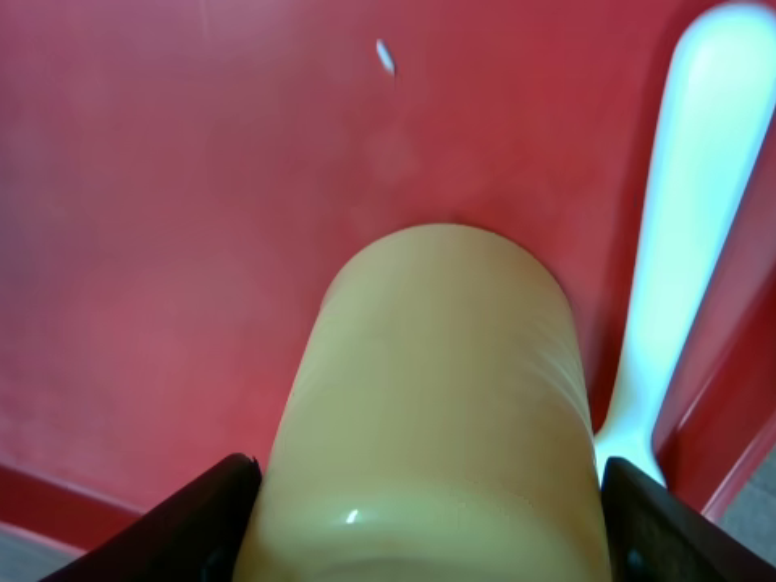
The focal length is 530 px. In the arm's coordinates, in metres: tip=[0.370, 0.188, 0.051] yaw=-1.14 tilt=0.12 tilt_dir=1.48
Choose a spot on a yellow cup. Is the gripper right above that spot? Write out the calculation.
Yellow cup: pixel (432, 484)
Going straight down, the gripper lands at: (446, 336)
Error right in the image ≈ 0.003 m
Error up in the image ≈ 0.019 m (as if seen from straight overhead; perspective puts the point's pixel below the landing spot)
Image right, in the arm's axes = (cos(yaw), sin(yaw)) = (cos(-1.14), sin(-1.14)) = (0.418, -0.909)
Image up, in the arm's axes = (-sin(yaw), cos(yaw)) = (0.909, 0.418)
Move = error right × image right + error up × image up = 0.003 × (0.418, -0.909) + 0.019 × (0.909, 0.418) = (0.019, 0.005) m
New position = tip + move = (0.370, 0.188) + (0.019, 0.005) = (0.389, 0.193) m
Distance to move = √(0.019² + 0.005²) = 0.01965 m
Lined up (within 0.02 m)? 0.01965 < 0.02, so yes
